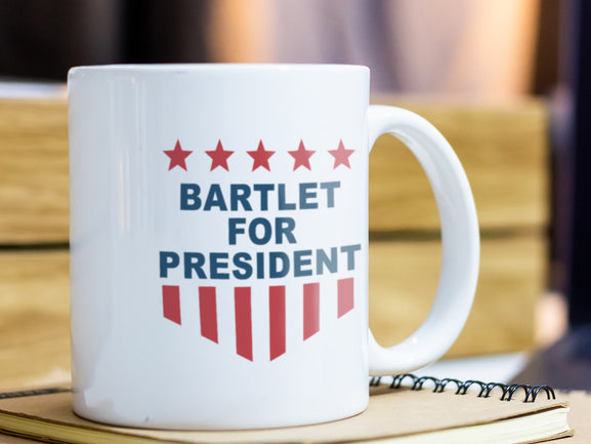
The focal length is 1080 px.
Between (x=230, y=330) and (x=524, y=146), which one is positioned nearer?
(x=230, y=330)

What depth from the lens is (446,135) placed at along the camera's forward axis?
0.72 m

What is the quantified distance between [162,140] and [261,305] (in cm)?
7

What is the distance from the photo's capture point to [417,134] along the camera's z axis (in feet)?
1.48

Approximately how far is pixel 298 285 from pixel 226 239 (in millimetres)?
32

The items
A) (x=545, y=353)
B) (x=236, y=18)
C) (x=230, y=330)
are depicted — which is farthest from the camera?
(x=236, y=18)

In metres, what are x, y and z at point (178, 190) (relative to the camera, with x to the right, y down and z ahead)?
(-0.04, -0.01, 0.39)

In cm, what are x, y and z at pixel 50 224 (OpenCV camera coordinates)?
(-14, 0, 63)

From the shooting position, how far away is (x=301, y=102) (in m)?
0.40

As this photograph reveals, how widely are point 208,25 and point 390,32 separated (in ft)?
0.69

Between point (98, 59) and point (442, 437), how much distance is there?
0.64m

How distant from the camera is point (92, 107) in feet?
1.35

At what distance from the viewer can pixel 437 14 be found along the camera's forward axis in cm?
113

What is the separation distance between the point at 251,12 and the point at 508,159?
366 millimetres

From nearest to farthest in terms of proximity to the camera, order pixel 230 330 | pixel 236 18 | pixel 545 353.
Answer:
1. pixel 230 330
2. pixel 545 353
3. pixel 236 18

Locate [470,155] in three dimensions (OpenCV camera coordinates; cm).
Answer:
(12, -5, 73)

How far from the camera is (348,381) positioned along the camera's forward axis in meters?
0.41

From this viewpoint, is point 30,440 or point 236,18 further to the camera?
point 236,18

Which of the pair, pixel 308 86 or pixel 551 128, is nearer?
pixel 308 86

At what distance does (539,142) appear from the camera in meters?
0.76

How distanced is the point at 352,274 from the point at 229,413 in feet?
0.24

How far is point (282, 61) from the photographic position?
107 centimetres

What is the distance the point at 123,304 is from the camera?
41 cm
